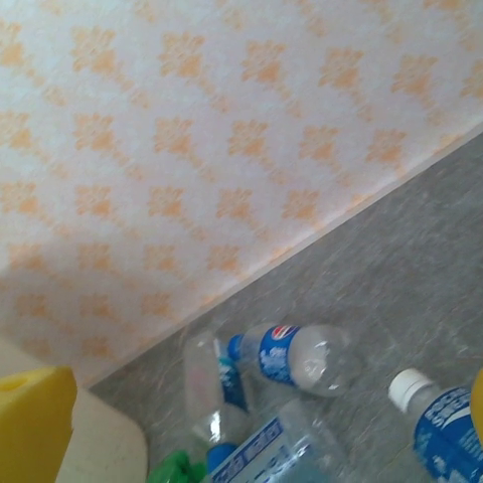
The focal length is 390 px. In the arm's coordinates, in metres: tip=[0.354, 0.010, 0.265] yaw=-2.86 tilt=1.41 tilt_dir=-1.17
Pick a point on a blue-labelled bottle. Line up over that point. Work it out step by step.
Blue-labelled bottle: pixel (295, 357)
Spot straight below the gripper: below the image
Error right in the image ≈ -0.116 m
Error up in the image ≈ 0.168 m
Image right, in the arm's axes = (cos(yaw), sin(yaw)) = (cos(-2.86), sin(-2.86)) = (-0.961, -0.278)
Image up, in the arm's axes = (-sin(yaw), cos(yaw)) = (0.278, -0.961)
Move = error right × image right + error up × image up = -0.116 × (-0.961, -0.278) + 0.168 × (0.278, -0.961) = (0.158, -0.129) m
Target = tip + move = (0.354, 0.010) + (0.158, -0.129) = (0.512, -0.119) m
Length of the move = √(0.158² + (-0.129)²) = 0.204 m
Lined up already (within 0.02 m)? 0.204 ≥ 0.02, so no
